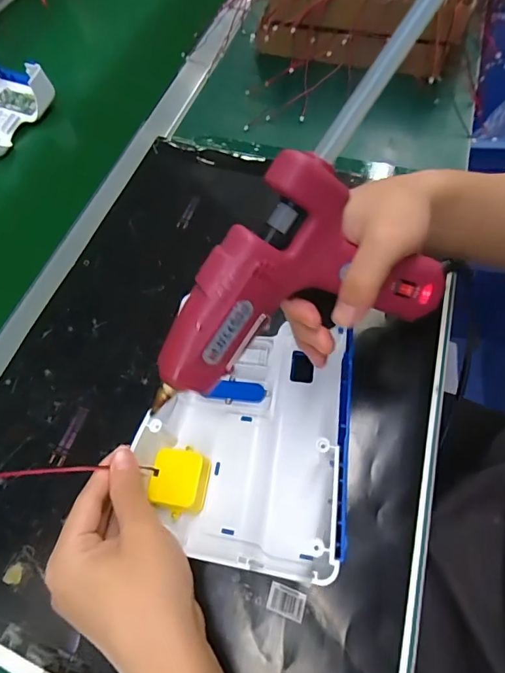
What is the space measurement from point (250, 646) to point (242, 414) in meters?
0.141

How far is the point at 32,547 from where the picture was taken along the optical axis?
1.104 ft

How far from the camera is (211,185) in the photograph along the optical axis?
1.613 feet

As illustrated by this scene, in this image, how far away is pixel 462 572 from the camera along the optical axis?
1.358ft

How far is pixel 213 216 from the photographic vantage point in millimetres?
475

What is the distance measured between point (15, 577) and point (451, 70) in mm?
698

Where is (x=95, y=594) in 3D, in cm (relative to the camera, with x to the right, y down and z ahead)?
(-8.3, 13.2, 24.7)

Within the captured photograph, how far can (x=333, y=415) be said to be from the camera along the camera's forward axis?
1.110 ft

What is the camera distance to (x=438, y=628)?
39.4 cm

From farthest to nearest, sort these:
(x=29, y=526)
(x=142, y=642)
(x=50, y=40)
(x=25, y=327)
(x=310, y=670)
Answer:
(x=50, y=40), (x=25, y=327), (x=29, y=526), (x=310, y=670), (x=142, y=642)

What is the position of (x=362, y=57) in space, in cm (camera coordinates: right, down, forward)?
(14.3, -36.3, 54.1)

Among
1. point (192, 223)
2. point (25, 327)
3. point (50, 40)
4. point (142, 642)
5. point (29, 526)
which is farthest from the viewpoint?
point (50, 40)

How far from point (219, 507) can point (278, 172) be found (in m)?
0.227

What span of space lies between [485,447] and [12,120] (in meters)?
0.698

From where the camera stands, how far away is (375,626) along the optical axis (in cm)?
31.4

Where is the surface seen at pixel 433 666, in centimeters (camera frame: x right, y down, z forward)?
(14.3, 25.9, 40.3)

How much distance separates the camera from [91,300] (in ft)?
1.387

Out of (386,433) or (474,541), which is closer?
(386,433)

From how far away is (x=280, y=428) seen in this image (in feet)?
1.118

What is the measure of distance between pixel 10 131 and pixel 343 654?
0.637m

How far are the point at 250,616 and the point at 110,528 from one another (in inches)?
4.36

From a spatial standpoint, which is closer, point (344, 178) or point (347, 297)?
point (347, 297)

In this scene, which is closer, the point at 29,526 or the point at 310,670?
the point at 310,670
